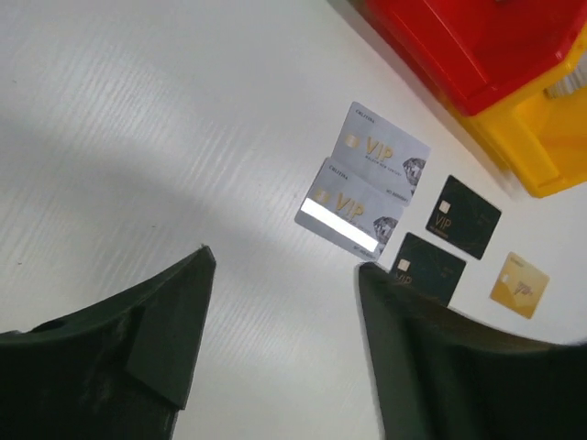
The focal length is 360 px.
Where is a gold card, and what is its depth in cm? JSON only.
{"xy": [520, 284], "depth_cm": 38.7}
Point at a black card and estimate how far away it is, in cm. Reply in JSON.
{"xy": [463, 219], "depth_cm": 33.2}
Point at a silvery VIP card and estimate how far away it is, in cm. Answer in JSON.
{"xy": [351, 214], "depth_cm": 28.0}
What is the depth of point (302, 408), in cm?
29.2
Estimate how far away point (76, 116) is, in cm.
19.5
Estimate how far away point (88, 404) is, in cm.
6.6
